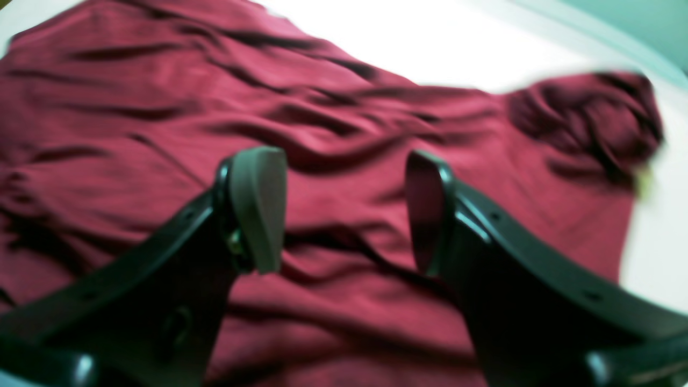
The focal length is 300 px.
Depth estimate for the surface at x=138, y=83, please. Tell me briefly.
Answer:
275 millimetres.
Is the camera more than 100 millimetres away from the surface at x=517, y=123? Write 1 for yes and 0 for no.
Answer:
1
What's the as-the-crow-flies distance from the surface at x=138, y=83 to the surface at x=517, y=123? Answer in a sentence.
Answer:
It's about 365 millimetres.
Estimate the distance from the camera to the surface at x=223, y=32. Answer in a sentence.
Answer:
That's 322 millimetres.
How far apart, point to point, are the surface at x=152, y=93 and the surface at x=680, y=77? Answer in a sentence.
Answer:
I get 621 millimetres.
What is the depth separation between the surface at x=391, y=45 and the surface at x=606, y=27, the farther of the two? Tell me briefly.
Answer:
Looks like 85 millimetres.
